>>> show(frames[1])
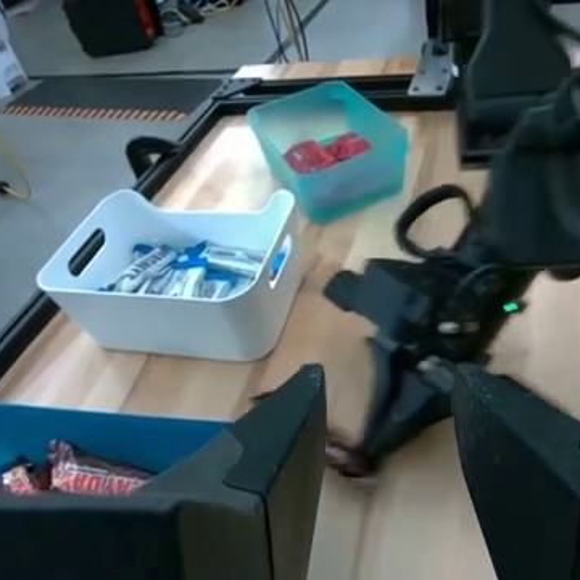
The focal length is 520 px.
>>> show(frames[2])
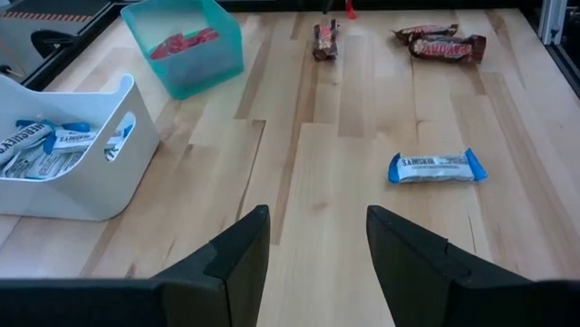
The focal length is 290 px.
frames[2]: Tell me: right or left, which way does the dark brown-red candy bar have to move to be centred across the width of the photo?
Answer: left
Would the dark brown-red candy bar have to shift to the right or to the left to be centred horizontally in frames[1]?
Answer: right
